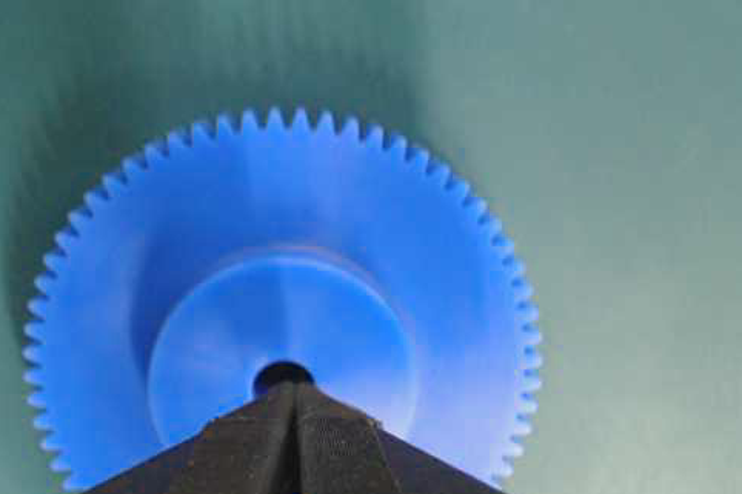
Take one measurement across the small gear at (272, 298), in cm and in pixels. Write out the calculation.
Physical size ~ 9.8 cm
Edges: (31, 300), (528, 296)
Apparent size = sqrt((528 - 31)**2 + (300 - 296)**2) = 497 px
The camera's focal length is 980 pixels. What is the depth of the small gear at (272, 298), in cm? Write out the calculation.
Depth = focal length * physical size / apparent size = 980 * 9.8 / 497 = 19.3 cm
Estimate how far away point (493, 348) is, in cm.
19.4
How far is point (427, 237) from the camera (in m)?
0.188
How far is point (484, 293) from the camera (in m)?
0.191
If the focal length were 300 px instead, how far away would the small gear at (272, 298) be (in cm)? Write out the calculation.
Depth = focal length * physical size / apparent size = 300 * 9.8 / 497 = 5.9 cm
